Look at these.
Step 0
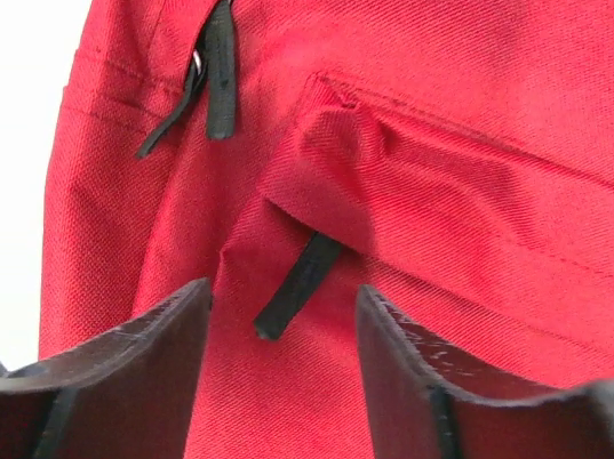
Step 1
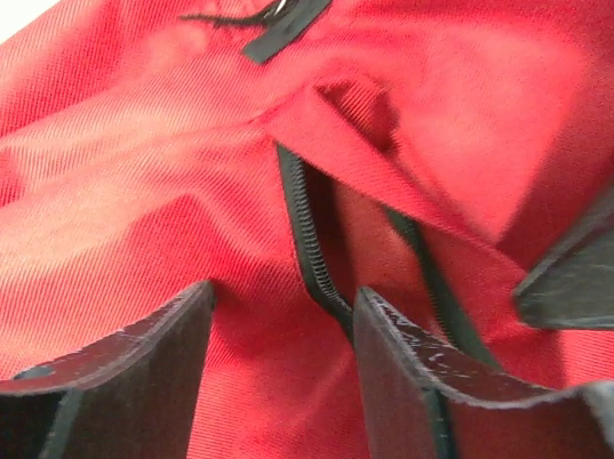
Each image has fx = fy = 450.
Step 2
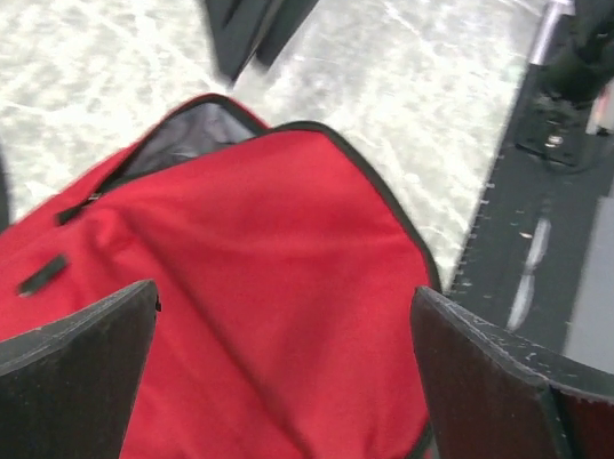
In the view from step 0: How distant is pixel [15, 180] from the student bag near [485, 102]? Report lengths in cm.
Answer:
I'd say 22.4 centimetres.
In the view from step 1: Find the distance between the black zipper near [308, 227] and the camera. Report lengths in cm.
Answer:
Depth: 13.2 centimetres.
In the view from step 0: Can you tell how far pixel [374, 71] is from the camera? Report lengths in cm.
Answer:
It's about 14.5 centimetres away.
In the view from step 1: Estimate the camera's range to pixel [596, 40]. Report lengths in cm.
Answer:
13.7 centimetres, roughly.
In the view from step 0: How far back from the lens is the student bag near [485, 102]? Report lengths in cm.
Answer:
Depth: 14.7 centimetres.
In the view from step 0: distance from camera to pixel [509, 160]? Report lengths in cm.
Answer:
It's about 14.9 centimetres away.
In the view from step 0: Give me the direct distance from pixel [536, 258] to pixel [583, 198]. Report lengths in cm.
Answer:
Around 2.4 centimetres.
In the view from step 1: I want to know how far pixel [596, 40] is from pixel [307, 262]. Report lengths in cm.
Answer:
Roughly 11.1 centimetres.
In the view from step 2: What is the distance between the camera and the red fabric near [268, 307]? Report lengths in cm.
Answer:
Looks like 32.3 centimetres.
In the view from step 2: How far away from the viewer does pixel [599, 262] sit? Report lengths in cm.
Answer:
Somewhere near 44.8 centimetres.
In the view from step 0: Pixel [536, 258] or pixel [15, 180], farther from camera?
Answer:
Looks like pixel [15, 180].
